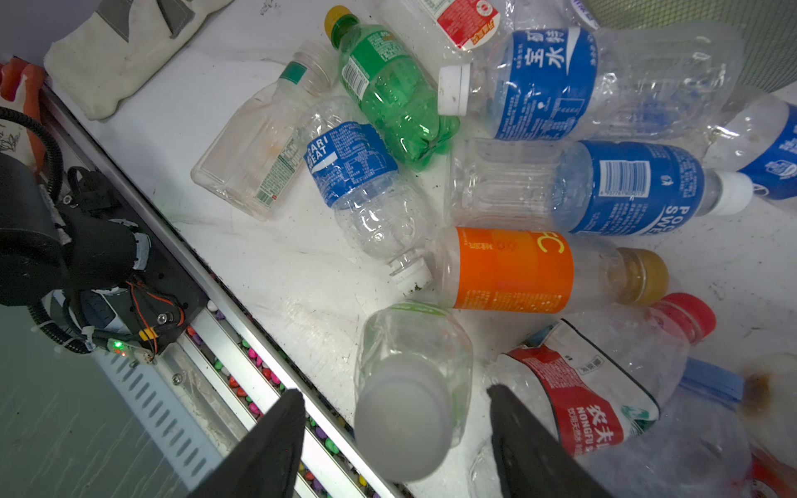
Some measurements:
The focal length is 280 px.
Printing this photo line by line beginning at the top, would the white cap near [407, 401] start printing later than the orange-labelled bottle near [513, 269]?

yes

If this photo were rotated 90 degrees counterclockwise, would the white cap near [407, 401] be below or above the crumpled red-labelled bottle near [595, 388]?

below

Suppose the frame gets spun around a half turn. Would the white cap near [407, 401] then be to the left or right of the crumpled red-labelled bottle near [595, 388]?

right

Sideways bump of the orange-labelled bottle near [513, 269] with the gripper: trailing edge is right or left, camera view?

left

